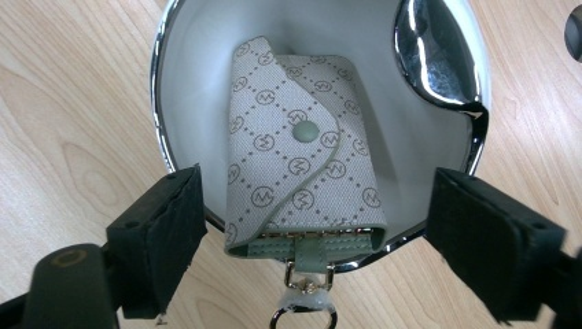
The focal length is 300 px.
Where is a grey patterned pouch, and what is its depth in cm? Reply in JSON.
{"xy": [306, 217], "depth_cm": 11.0}
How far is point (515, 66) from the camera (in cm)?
23.8
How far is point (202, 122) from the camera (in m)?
0.139
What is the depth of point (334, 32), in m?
0.150
